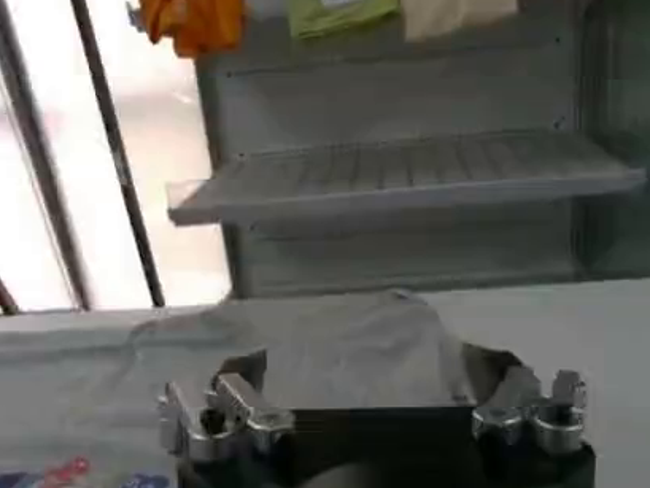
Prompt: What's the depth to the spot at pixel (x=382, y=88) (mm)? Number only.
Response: 1289

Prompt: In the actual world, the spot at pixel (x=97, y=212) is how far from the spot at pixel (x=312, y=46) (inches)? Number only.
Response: 38.2

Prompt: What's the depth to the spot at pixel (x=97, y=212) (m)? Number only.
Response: 1.802

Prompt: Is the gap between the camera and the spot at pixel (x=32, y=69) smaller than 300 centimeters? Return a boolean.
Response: true

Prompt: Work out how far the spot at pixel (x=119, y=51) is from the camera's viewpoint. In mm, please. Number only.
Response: 1579

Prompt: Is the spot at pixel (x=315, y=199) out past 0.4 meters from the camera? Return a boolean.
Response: true

